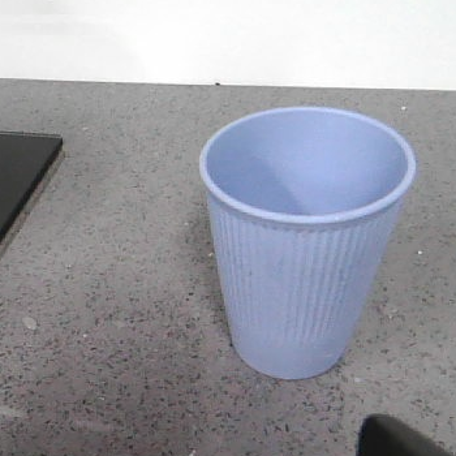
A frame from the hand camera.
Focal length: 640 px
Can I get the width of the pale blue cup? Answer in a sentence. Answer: The real-world width of the pale blue cup is close to 7.3 cm.
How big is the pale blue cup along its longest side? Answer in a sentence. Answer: The maximum extent of the pale blue cup is roughly 11.9 cm.
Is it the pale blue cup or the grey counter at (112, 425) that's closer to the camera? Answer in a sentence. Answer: Depth-wise, of the pale blue cup and the grey counter, the nearer is the pale blue cup.
